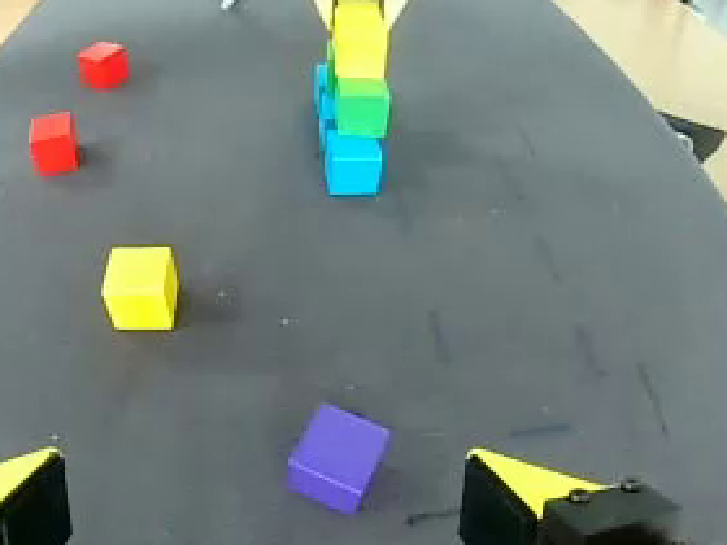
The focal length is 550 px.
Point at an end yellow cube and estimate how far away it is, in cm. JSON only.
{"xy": [144, 284], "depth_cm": 24.9}
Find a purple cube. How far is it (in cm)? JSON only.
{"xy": [338, 452], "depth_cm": 19.3}
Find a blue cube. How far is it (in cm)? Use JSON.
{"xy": [351, 157], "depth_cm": 31.9}
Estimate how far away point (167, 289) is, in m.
0.26
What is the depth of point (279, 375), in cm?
25.1
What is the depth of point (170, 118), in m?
0.40
